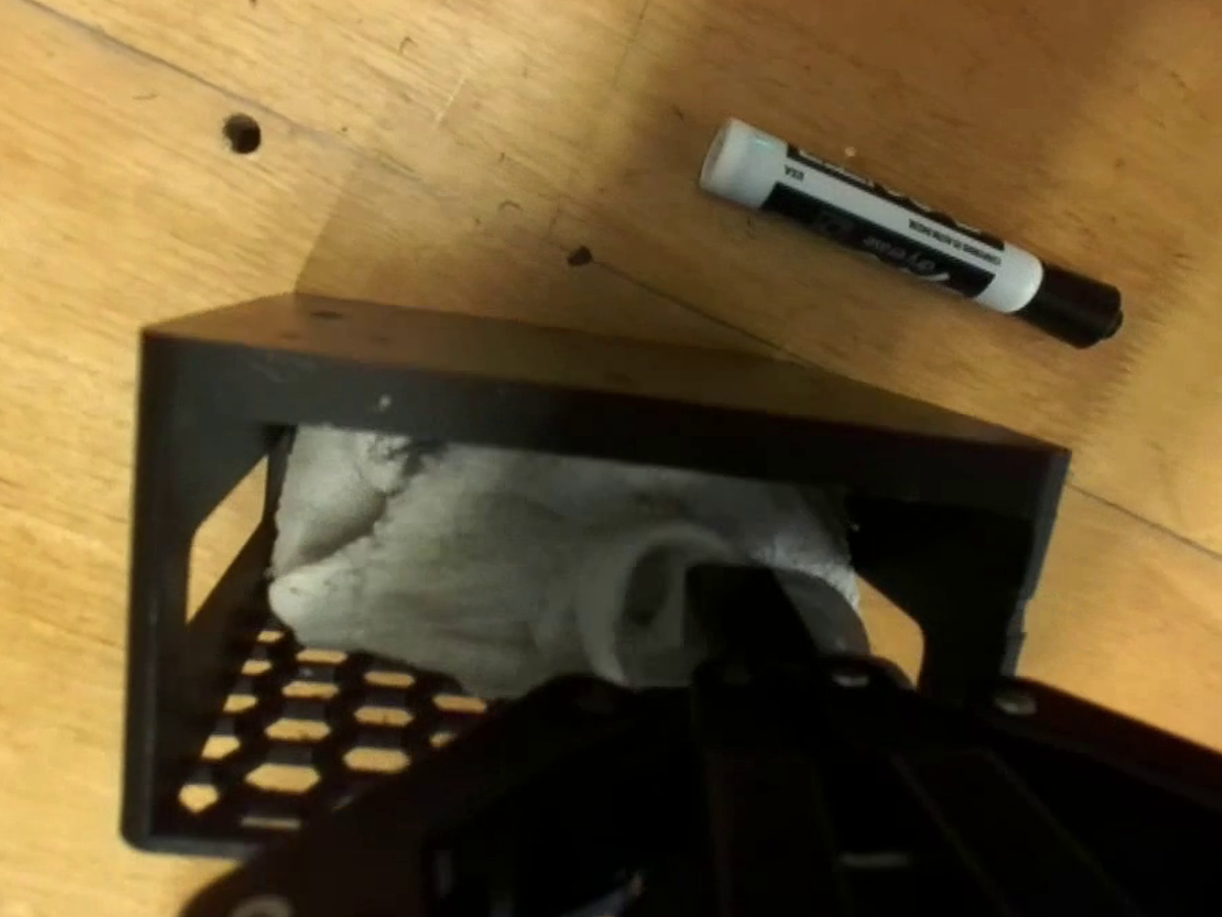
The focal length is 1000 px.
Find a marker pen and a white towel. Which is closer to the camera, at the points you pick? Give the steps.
Marker pen: at (910, 230), depth ~ 25.3 cm
White towel: at (462, 557), depth ~ 19.6 cm
Compare the depths: 19.6 < 25.3
Answer: white towel
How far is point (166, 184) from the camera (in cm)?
25.1
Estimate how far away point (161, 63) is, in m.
0.244
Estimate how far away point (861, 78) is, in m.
0.260
